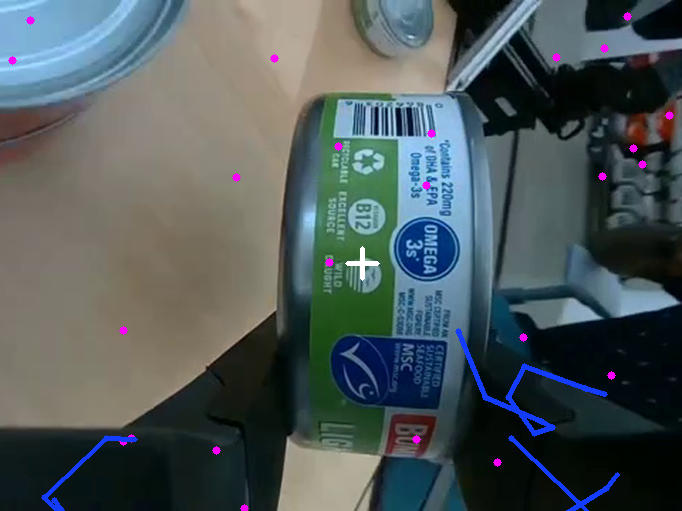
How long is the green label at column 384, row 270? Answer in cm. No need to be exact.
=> 7 cm
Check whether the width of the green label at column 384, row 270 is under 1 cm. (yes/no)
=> No
